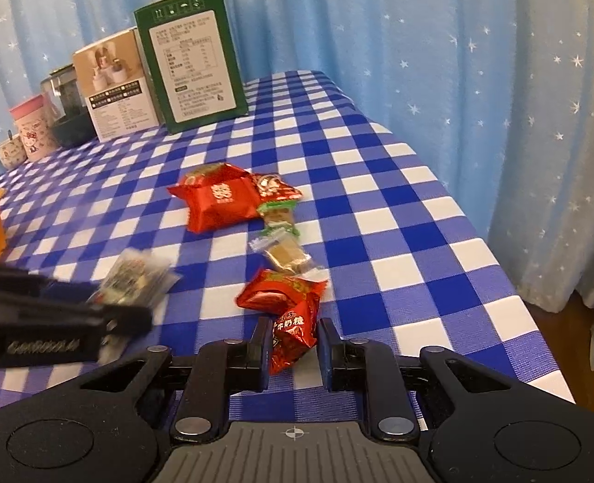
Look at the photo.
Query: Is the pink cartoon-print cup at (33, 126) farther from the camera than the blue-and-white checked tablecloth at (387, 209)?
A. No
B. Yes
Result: B.
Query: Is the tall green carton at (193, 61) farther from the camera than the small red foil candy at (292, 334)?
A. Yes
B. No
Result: A.
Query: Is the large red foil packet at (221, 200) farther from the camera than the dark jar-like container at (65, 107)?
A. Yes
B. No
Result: B.
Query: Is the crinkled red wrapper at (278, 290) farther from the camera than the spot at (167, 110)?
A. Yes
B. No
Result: B.
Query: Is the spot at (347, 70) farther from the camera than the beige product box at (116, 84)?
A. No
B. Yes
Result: B.
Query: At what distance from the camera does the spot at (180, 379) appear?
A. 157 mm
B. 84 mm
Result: B.
